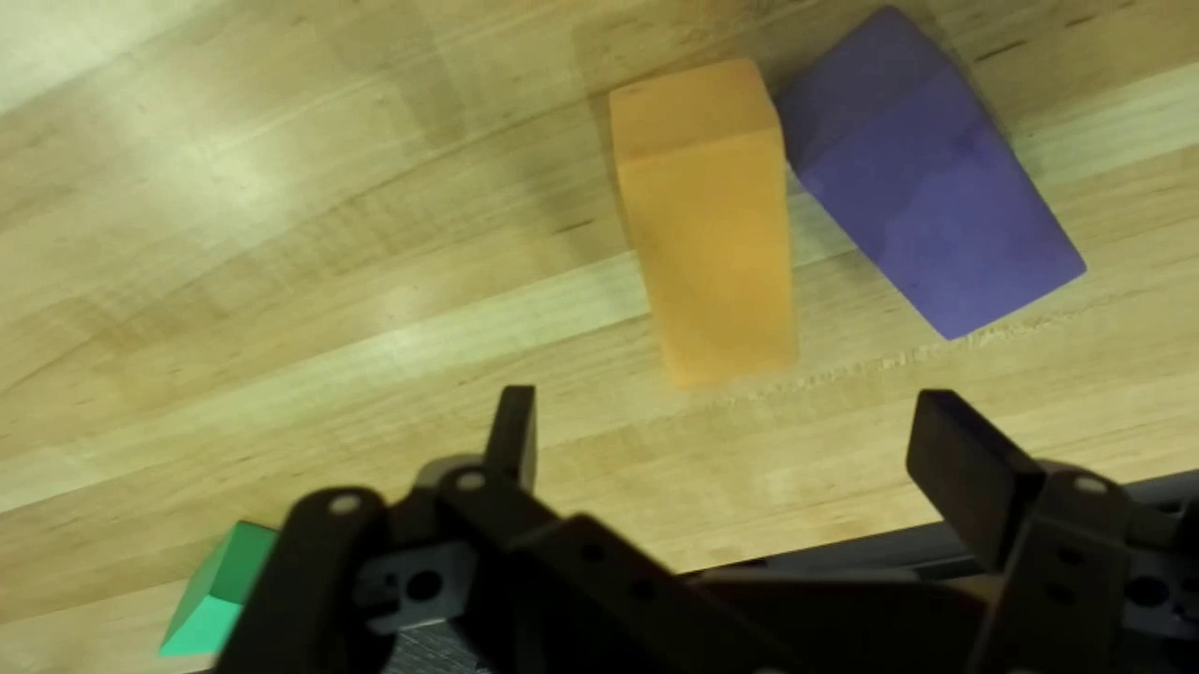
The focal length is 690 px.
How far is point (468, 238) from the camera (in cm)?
20.9
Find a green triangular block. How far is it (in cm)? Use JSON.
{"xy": [222, 578], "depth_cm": 28.8}
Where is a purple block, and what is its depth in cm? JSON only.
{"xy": [901, 157], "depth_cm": 15.5}
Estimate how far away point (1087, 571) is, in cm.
8.8
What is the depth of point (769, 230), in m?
0.16
